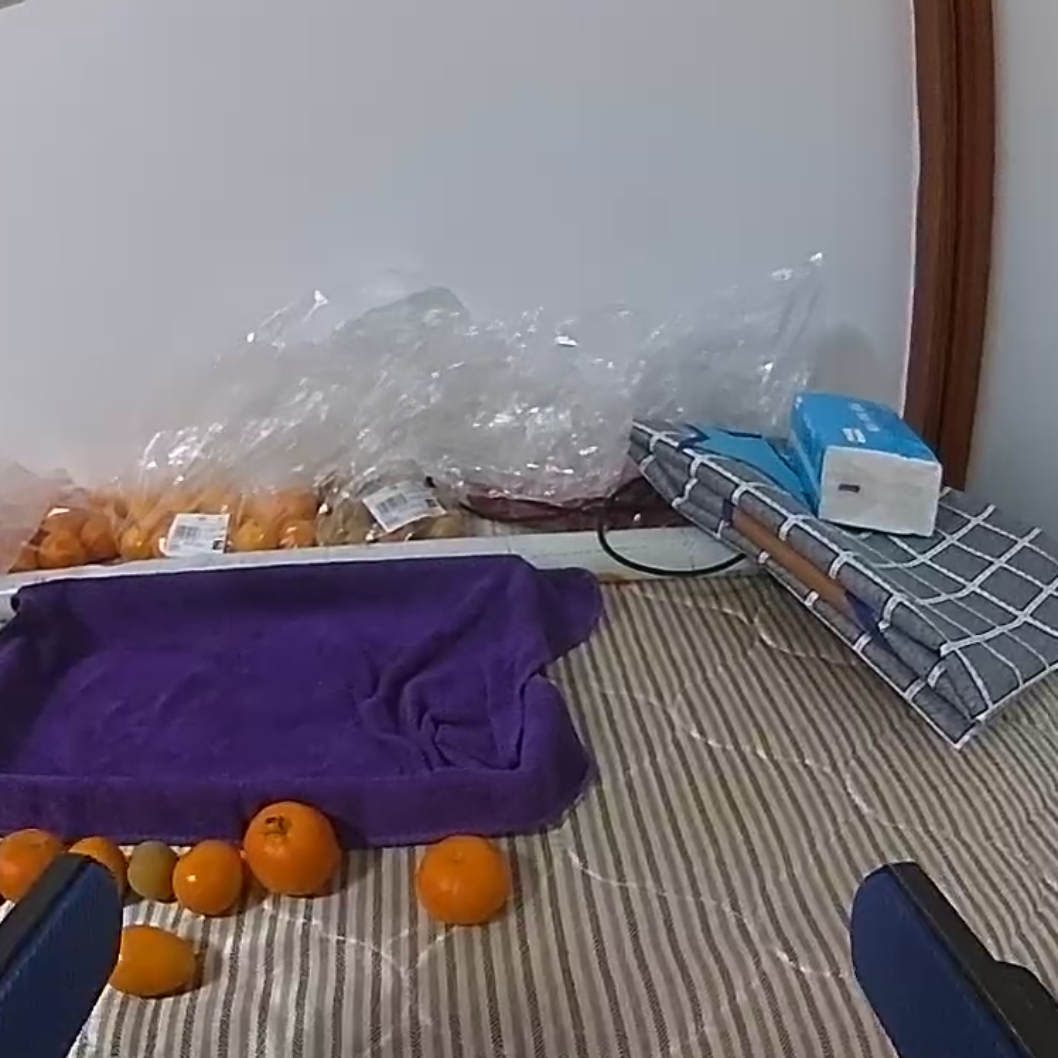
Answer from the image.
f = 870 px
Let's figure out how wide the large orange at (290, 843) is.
Something like 4.4 cm.
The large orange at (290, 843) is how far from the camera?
Estimated at 36.4 cm.
